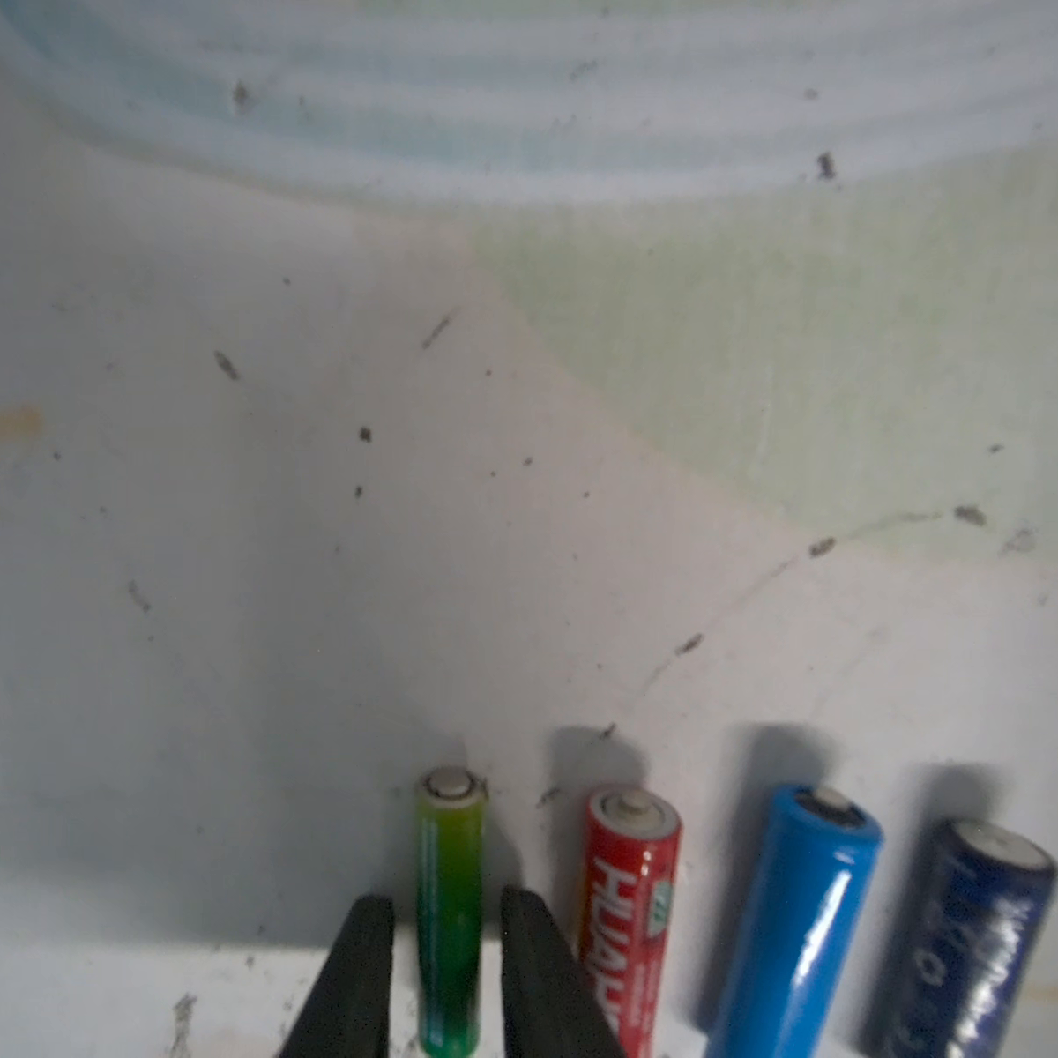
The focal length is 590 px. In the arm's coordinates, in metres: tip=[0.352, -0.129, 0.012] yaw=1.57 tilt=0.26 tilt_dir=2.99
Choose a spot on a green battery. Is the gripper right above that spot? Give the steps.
Green battery: at (450, 863)
Going straight down, the gripper lands at: (448, 896)
Gap right in the picture ≈ -0.001 m
Gap up in the picture ≈ 0.011 m
Picture right, in the arm's axes = (cos(yaw), sin(yaw)) = (cos(1.57), sin(1.57)) = (0.001, 1.000)
Picture up, in the arm's axes = (-sin(yaw), cos(yaw)) = (-1.000, 0.001)
Move = gap right × picture right + gap up × picture up = -0.001 × (0.001, 1.000) + 0.011 × (-1.000, 0.001) = (-0.011, -0.001) m
New position = tip + move = (0.352, -0.129) + (-0.011, -0.001) = (0.341, -0.130) m
Length of the move = √((-0.011)² + (-0.001)²) = 0.011 m
Lined up (within 0.02 m)? 0.011 < 0.02, so yes
